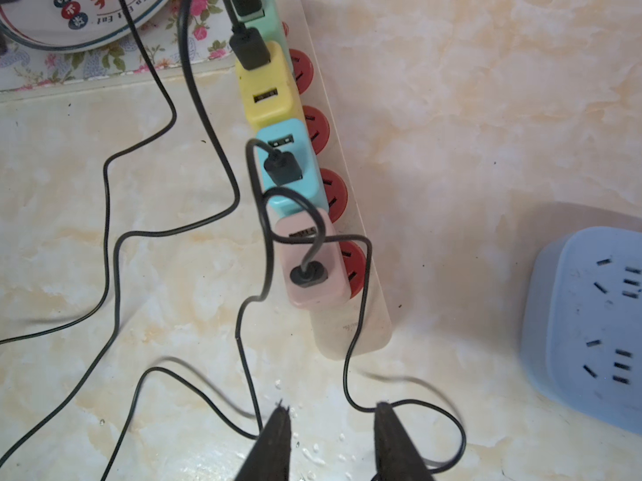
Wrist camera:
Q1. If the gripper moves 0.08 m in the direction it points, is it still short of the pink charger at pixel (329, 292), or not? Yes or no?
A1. no

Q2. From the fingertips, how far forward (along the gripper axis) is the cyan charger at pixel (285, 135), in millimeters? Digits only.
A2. 91

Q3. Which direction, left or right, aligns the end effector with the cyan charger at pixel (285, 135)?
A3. left

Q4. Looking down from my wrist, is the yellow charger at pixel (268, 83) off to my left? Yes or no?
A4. yes

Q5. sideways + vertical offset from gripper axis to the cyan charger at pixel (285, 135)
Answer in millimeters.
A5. left by 24 and up by 72

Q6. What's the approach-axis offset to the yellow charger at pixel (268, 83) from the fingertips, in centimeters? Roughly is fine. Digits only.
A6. 11

